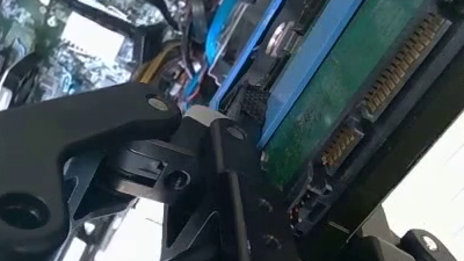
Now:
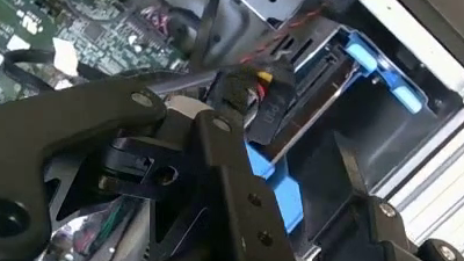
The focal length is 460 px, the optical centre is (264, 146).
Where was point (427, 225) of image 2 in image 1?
hidden
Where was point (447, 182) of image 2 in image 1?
out of view
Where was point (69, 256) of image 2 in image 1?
hidden
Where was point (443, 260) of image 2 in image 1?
on the gripper
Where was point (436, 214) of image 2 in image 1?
out of view
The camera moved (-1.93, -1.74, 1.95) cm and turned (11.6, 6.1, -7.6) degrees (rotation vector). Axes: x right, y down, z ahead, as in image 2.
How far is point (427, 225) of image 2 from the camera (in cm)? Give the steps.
In image 1: hidden, so can't triangulate
Depth ≈ 42.6 cm
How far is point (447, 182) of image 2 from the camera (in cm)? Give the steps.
In image 1: out of view, so can't triangulate
Depth ≈ 41.2 cm
